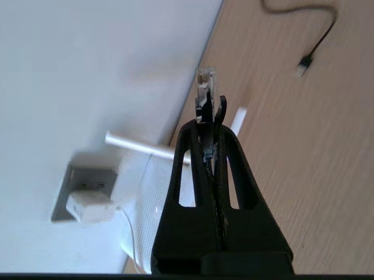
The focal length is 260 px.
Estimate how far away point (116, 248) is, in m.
0.50
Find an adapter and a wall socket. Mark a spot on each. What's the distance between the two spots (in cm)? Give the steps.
Adapter: pixel (90, 206), depth ≈ 36.9 cm
Wall socket: pixel (70, 181), depth ≈ 38.4 cm
Gap across the image ≈ 4.8 cm
Depth gap = 38.4 − 36.9 = 1.5 cm
Distance = √(gap across the image² + depth gap²) = √(4.8² + 1.5²) = 5.0 cm
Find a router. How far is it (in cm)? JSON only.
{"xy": [151, 193], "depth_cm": 46.8}
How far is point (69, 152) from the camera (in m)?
0.37
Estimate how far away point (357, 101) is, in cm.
33.2
